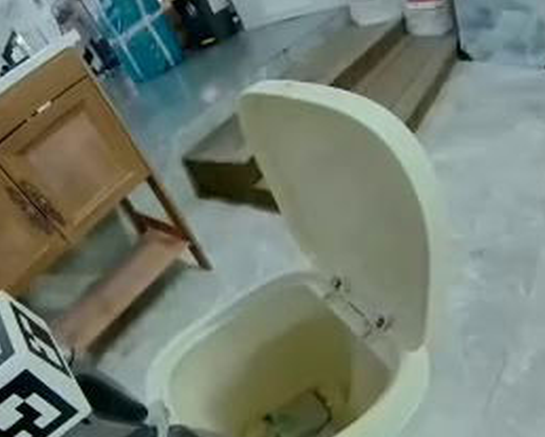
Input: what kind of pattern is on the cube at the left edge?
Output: it has blocky black and white square markings, like a printed tracking code.
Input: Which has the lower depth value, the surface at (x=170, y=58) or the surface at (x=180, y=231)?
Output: The surface at (x=180, y=231) is nearer.
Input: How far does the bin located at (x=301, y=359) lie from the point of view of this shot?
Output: Estimated at 20.4 in.
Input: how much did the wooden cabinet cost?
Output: can't tell from the photo
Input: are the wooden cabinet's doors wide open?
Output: no, they're shut
